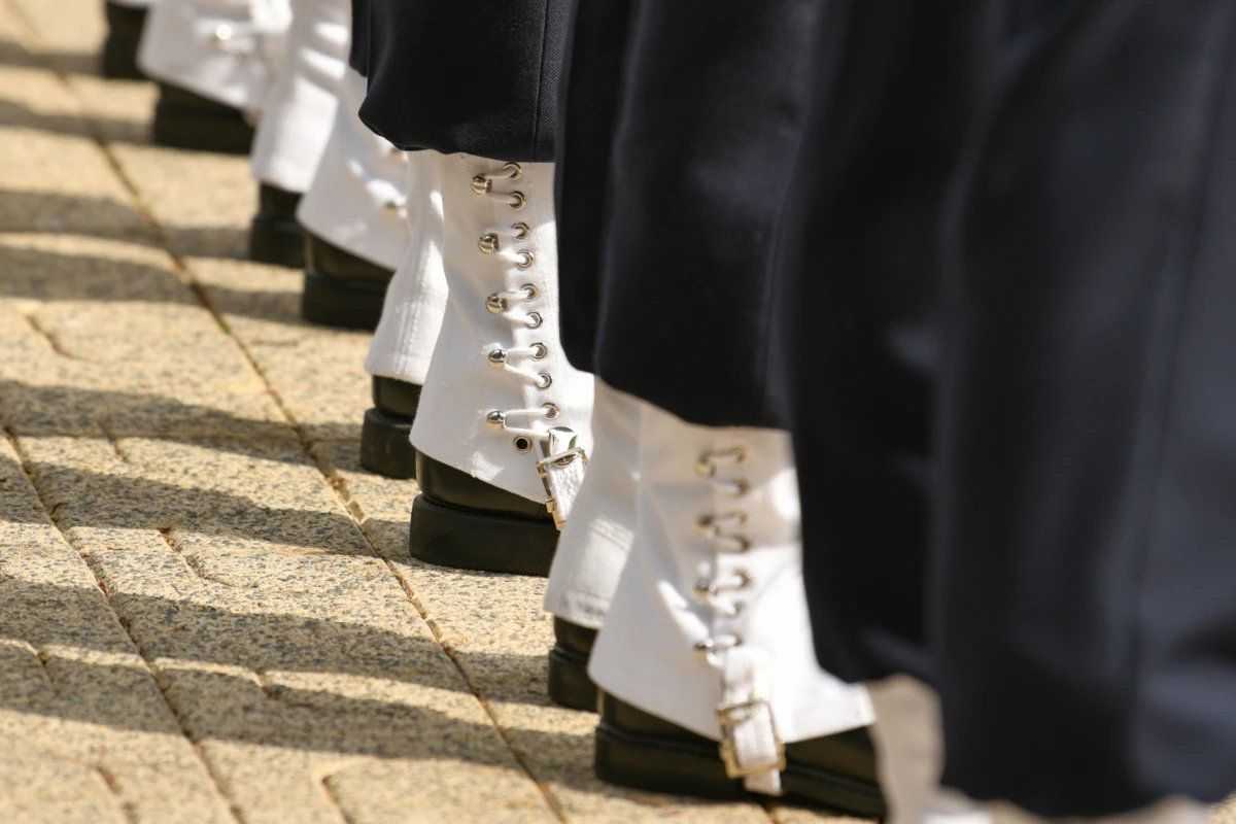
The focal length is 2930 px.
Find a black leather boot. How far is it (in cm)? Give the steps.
Location: (477, 524)
Endpoints: (414, 501), (552, 553)
Size in the image = sqrt((552 - 414)^2 + (553 - 501)^2) = 147 px
Actual size: about 8.0 cm
Distance = focal length * actual size / size in the image = 2930 * 8.0 / 147 = 159.5 cm
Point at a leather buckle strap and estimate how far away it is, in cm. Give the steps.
Location: (561, 472)
Endpoints: (558, 530), (562, 426)
Size in the image = sqrt((562 - 558)^2 + (530 - 426)^2) = 104 px
Actual size: about 5.4 cm
Distance = focal length * actual size / size in the image = 2930 * 5.4 / 104 = 152.1 cm
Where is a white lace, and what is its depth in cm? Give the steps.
Location: (514, 309)
Endpoints: (502, 168), (524, 450)
Size in the image = sqrt((524 - 502)^2 + (450 - 168)^2) = 283 px
Actual size: about 14.8 cm
Distance = focal length * actual size / size in the image = 2930 * 14.8 / 283 = 153.2 cm
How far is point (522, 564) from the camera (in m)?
1.585
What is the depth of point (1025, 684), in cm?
102.8
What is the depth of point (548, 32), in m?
1.490
